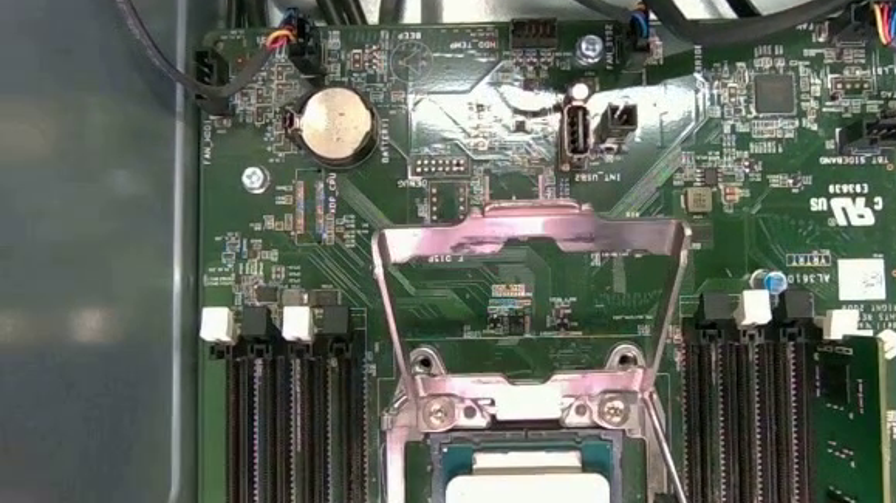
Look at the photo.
- In camera terms, the target is the chip at pixel 771,88: what left/right, up/down and forward/back move should the green board at pixel 734,155 make to get there? In cm, please.
= 1.1 to the right, 1.9 up, 0.0 forward
- Which 3D move takes the green board at pixel 734,155 to the green motherboard at pixel 820,160, stated as camera left/right, up/down and forward/back distances? In cm, please.
= 2.5 to the right, 0.1 down, 0.0 back
- Is the chip at pixel 771,88 wider than 3 cm in width? Return a boolean.
= False
